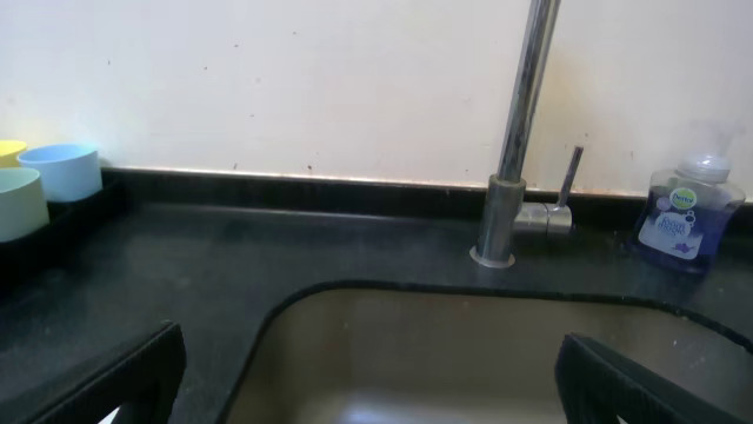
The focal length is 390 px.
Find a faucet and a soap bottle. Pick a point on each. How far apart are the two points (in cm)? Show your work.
Faucet: at (511, 216), depth ≈ 38.0 cm
Soap bottle: at (694, 201), depth ≈ 38.0 cm
Offset in the image plane ≈ 18.5 cm
Depth offset = 38.0 - 38.0 = 0.0 cm
Total distance = √(offset in the image plane² + depth offset²) = √(18.5² + 0.0²) = 18.5 cm
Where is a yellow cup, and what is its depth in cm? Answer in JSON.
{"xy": [12, 146], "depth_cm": 45.8}
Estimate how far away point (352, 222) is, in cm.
46.7
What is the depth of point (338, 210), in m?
0.486
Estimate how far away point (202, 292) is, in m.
0.350
